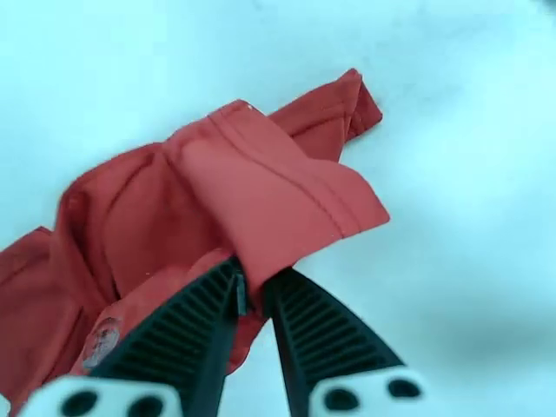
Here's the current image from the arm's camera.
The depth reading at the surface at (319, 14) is 8.6 inches.
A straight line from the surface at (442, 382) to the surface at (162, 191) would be 8.4 inches long.
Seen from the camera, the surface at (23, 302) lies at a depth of 9.9 inches.
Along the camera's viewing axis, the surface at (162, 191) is 8.6 inches out.
